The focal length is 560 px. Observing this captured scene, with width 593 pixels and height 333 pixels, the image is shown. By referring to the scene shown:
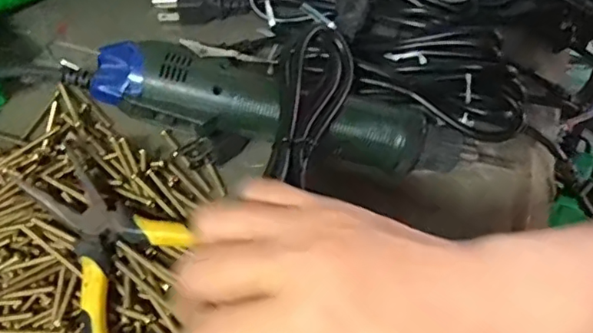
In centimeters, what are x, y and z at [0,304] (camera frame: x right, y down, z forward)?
(-15.8, 7.3, 30.1)

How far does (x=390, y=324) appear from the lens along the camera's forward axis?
18.6 centimetres

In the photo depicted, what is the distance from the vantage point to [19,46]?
16.60 inches

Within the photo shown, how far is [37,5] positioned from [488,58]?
0.35 metres

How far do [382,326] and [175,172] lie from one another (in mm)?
207

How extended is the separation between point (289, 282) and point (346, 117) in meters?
0.17

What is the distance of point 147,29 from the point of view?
43.4 centimetres

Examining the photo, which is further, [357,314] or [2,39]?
[2,39]

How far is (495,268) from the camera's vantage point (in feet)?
0.69

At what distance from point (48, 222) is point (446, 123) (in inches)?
9.92

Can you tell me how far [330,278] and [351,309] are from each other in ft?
0.04

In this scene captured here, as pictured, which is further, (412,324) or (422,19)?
(422,19)

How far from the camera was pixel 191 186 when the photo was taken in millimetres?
352

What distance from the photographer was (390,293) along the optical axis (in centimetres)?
19.0

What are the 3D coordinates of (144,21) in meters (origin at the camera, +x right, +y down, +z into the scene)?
(-0.118, -0.113, 0.438)

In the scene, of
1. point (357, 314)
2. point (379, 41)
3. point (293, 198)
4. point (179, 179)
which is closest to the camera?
point (357, 314)

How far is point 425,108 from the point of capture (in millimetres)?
372

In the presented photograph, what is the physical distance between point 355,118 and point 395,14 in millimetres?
123

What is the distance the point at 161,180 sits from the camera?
0.35m

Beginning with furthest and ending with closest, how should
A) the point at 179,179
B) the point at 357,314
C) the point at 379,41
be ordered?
the point at 379,41 > the point at 179,179 > the point at 357,314

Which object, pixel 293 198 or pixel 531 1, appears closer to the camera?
pixel 293 198

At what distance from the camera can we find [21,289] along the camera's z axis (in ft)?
1.00

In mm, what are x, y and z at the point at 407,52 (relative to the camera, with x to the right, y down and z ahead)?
(79, -81, 401)
